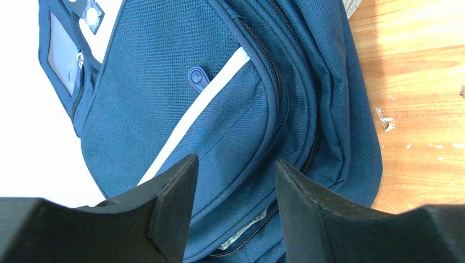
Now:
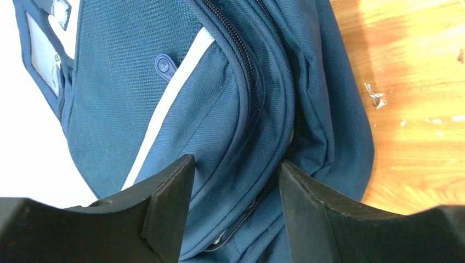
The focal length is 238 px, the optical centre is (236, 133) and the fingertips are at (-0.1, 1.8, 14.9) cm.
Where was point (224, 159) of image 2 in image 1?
[247, 167]
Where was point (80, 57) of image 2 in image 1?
[109, 61]
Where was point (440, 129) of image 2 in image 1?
[441, 154]
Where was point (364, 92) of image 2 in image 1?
[375, 116]
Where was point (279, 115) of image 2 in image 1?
[301, 130]
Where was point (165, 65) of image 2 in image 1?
[198, 77]
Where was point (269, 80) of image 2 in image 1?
[293, 98]
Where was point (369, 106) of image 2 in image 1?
[378, 129]
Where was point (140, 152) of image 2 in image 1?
[160, 155]
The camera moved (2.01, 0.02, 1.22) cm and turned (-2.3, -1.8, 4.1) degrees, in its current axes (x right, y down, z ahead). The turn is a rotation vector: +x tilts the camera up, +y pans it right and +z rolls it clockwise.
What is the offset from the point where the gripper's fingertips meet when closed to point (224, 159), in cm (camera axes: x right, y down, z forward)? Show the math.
In image 1: (247, 167)
Lens distortion: small
Corrected for the turn = (247, 167) rotated by (2.3, 1.8, -4.1) degrees = (256, 156)
Disparity in x = 256 - 224 = 32 px
Pixels from centre = 256 - 236 = 20 px
Depth = (focal length * move right - pixels from centre * move ahead) / disparity = (238 * 2.01 - 20 * 1.22) / 32 = (478.38 - 24.4) / 32 = 453.98 / 32 = 14.2 cm
Right of the camera = (x - centre x) * depth / focal length = (224 - 236) * 14.2 / 238 = -0.7 cm
Down from the camera = (y - centre y) * depth / focal length = (159 - 133) * 14.2 / 238 = 1.6 cm
From the fingertips = (right, down, depth) - fingertips = (-0.7, 1.6, 14.2) - (-0.1, 1.8, 14.9) = (-0.6, -0.2, -0.7) cm
Would the fingertips close on that exact spot? yes
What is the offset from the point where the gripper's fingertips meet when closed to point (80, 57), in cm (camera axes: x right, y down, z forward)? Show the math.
In image 1: (109, 61)
Lens distortion: small
Corrected for the turn = (109, 61) rotated by (2.3, 1.8, -4.1) degrees = (112, 61)
Disparity in x = 112 - 80 = 32 px
Pixels from centre = 112 - 236 = -124 px
Depth = (focal length * move right - pixels from centre * move ahead) / disparity = (238 * 2.01 - (-124) * 1.22) / 32 = (478.38 - (-151.28)) / 32 = 629.66 / 32 = 19.7 cm
Right of the camera: about -13.1 cm
Down from the camera: about -6.5 cm
From the fingertips = (right, down, depth) - fingertips = (-13.1, -6.5, 19.7) - (-0.1, 1.8, 14.9) = (-13.0, -8.3, 4.8) cm
Would the fingertips close on that exact spot? no
